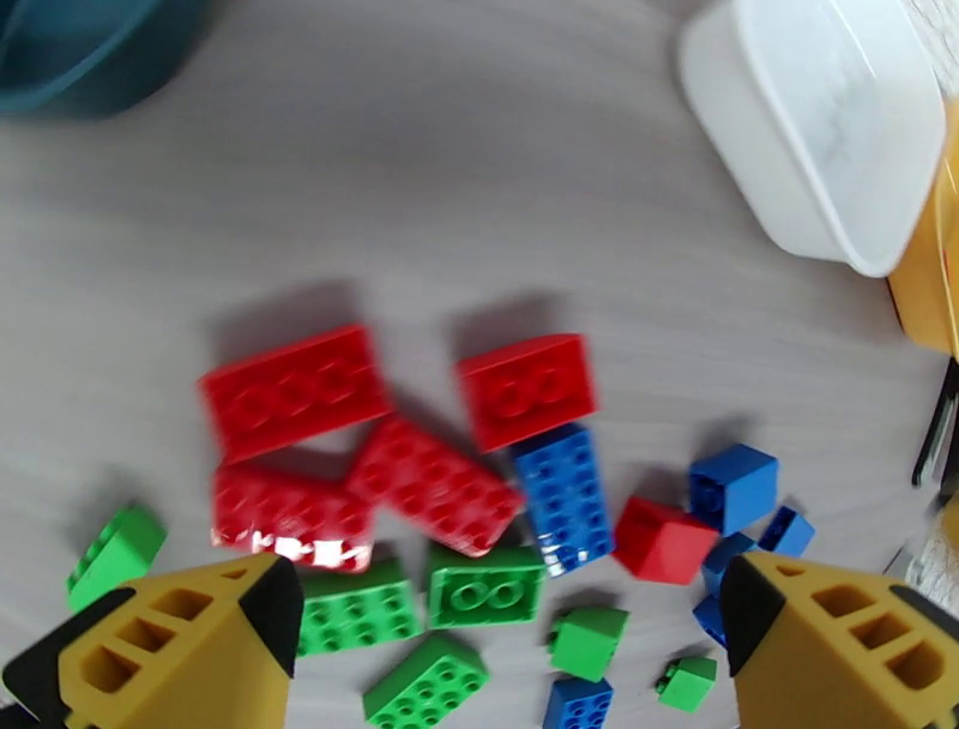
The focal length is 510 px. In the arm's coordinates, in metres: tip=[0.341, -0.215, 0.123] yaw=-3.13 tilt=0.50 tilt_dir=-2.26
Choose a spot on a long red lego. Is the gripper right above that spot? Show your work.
Long red lego: pixel (528, 389)
Going straight down, the gripper lands at: (416, 461)
Error right in the picture ≈ 0.041 m
Error up in the picture ≈ 0.026 m
Picture right, in the arm's axes = (cos(yaw), sin(yaw)) = (cos(-3.13), sin(-3.13)) = (-1.000, -0.012)
Picture up, in the arm's axes = (-sin(yaw), cos(yaw)) = (0.012, -1.000)
Move = error right × picture right + error up × picture up = 0.041 × (-1.000, -0.012) + 0.026 × (0.012, -1.000) = (-0.041, -0.026) m
Goal = tip + move = (0.341, -0.215) + (-0.041, -0.026) = (0.300, -0.241) m
Distance to move = √((-0.041)² + (-0.026)²) = 0.049 m
Lined up (within 0.02 m)? 0.049 ≥ 0.02, so no
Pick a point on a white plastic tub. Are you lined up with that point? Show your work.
White plastic tub: pixel (814, 95)
Going straight down, the gripper lands at: (416, 461)
Error right in the picture ≈ 0.252 m
Error up in the picture ≈ 0.202 m
Picture right, in the arm's axes = (cos(yaw), sin(yaw)) = (cos(-3.13), sin(-3.13)) = (-1.000, -0.012)
Picture up, in the arm's axes = (-sin(yaw), cos(yaw)) = (0.012, -1.000)
Move = error right × picture right + error up × picture up = 0.252 × (-1.000, -0.012) + 0.202 × (0.012, -1.000) = (-0.250, -0.205) m
Goal = tip + move = (0.341, -0.215) + (-0.250, -0.205) = (0.091, -0.420) m
Distance to move = √((-0.250)² + (-0.205)²) = 0.323 m
Lined up (within 0.02 m)? 0.323 ≥ 0.02, so no
